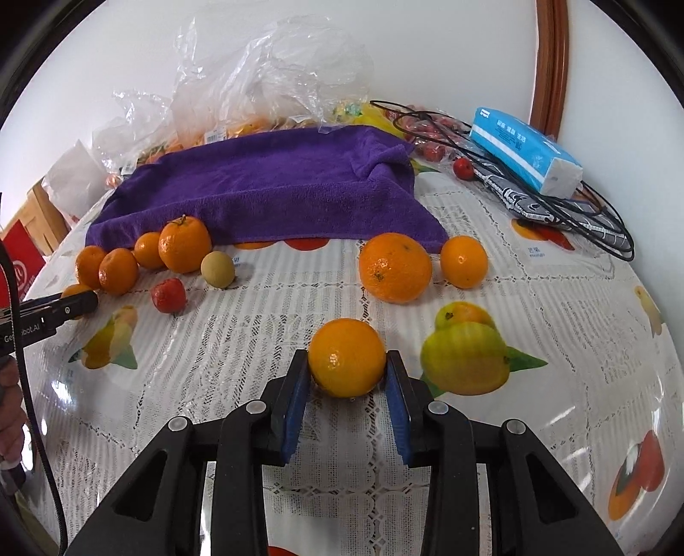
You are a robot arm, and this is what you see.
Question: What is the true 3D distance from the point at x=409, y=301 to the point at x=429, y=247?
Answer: It comes to 5.6 cm.

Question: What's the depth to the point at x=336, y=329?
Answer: I'd say 10.8 cm.

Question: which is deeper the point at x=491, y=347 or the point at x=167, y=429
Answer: That would be the point at x=491, y=347.

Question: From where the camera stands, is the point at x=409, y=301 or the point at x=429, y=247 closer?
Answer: Should be the point at x=409, y=301.

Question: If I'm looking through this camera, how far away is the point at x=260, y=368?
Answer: Approximately 12.5 cm.

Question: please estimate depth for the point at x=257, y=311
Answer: 15.1 cm.

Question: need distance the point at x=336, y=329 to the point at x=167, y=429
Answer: About 7.5 cm apart.

